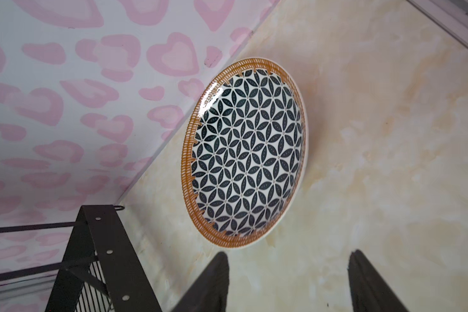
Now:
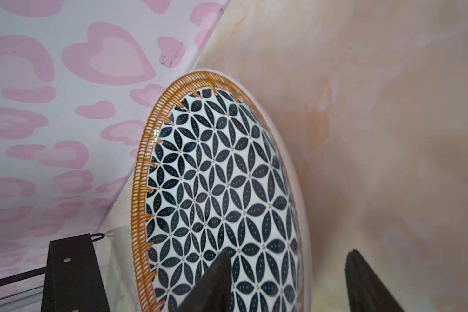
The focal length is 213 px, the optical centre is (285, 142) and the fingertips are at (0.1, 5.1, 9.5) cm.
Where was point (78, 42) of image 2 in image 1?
[160, 43]
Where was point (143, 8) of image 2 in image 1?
[204, 27]
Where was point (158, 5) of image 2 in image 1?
[214, 26]
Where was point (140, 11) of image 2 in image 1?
[202, 28]
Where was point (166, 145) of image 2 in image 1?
[211, 111]
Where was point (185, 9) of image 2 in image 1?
[229, 30]
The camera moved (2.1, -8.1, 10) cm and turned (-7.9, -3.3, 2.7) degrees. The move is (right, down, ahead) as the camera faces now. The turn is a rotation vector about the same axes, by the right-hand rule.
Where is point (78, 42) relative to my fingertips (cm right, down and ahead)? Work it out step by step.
Same point in image 1: (160, 43)
Lens distortion: small
With the camera's turn undone = (160, 43) rotated by (7.9, 3.3, -2.7) degrees = (162, 15)
Parallax in x = 162 − 78 = 84 px
Pixels from centre = 162 − 285 = -123 px
Depth = (focal length × move right − pixels from centre × move ahead) / parallax = (213 × 2.1 − (-123) × 10) / 84 = (447.3 − (-1230)) / 84 = 1677.3 / 84 = 20.0 cm
Right of the camera ≈ -19.5 cm
Down from the camera ≈ -8.8 cm
From the fingertips = (right, down, depth) − fingertips = (-19.5, -8.8, 20.0) − (0.1, 5.1, 9.5) = (-19.6, -13.9, 10.5) cm
Between the fingers? no
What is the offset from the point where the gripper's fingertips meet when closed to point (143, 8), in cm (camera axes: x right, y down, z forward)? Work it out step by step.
Same point in image 1: (204, 27)
Lens distortion: small
With the camera's turn undone = (204, 27) rotated by (7.9, 3.3, -2.7) degrees = (205, -7)
Parallax in x = 205 − 143 = 62 px
Pixels from centre = 205 − 285 = -80 px
Depth = (focal length × move right − pixels from centre × move ahead) / parallax = (213 × 2.1 − (-80) × 10) / 62 = (447.3 − (-800)) / 62 = 1247.3 / 62 = 20.1 cm
Right of the camera ≈ -13.4 cm
Down from the camera ≈ -11.7 cm
From the fingertips = (right, down, depth) − fingertips = (-13.4, -11.7, 20.1) − (0.1, 5.1, 9.5) = (-13.5, -16.8, 10.6) cm
Between the fingers? no
